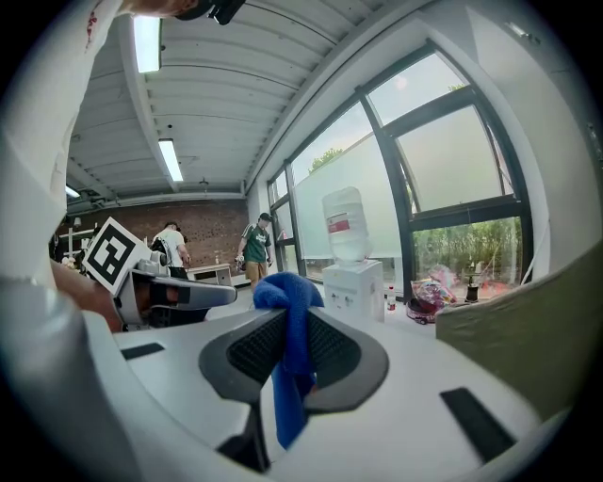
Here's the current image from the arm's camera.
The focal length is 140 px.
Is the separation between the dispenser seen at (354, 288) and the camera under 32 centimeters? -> no
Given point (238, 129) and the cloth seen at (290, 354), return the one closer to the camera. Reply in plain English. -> Point (238, 129) and the cloth seen at (290, 354) differ in depth, and the closer of them is the cloth seen at (290, 354).
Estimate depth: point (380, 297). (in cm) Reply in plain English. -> The camera sees point (380, 297) at a depth of 82 centimeters.
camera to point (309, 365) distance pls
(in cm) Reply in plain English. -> Measured from the camera, point (309, 365) is 9 centimeters away.
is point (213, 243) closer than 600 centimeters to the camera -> yes
